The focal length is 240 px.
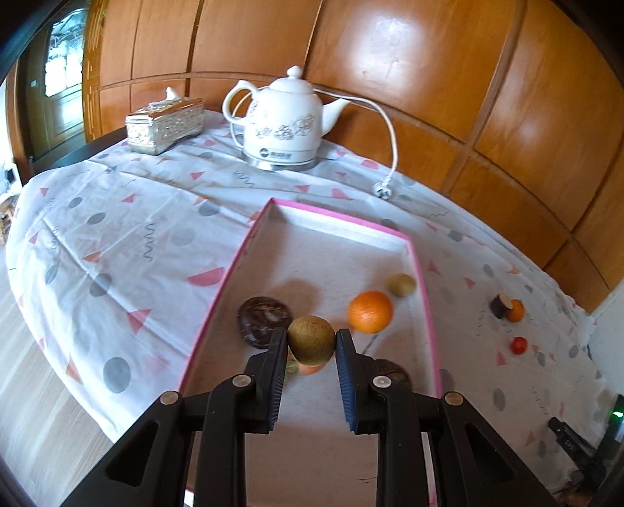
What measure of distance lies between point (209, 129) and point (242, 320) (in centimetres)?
55.6

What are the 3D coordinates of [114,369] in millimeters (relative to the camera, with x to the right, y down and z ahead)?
(-162, 91, 129)

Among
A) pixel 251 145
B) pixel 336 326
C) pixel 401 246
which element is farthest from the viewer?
pixel 251 145

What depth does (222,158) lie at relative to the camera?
1.361ft

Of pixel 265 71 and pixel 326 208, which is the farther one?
pixel 265 71

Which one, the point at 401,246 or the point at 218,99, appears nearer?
the point at 401,246

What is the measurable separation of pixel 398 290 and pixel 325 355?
16.6 centimetres

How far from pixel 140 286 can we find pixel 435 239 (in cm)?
41.2

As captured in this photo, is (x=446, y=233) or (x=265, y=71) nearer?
(x=446, y=233)

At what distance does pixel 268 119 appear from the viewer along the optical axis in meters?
0.357

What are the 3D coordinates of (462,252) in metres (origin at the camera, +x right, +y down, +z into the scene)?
(0.268, -0.007, 0.368)

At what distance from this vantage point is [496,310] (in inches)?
11.30

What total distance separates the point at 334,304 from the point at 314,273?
0.041 m

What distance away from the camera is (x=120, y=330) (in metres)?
0.153

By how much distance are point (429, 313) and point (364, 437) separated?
13.0 centimetres

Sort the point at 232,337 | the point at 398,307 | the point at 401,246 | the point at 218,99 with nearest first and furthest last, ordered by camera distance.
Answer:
the point at 232,337 → the point at 398,307 → the point at 401,246 → the point at 218,99

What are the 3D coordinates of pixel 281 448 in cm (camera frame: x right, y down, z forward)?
(-2.1, 13.3, 12.4)

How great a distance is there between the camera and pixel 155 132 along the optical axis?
373mm

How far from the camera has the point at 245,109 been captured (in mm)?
520

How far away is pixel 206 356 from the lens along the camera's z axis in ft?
0.512

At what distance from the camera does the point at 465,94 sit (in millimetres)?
329

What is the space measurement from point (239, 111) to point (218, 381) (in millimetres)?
608

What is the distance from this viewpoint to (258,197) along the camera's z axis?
0.333 m
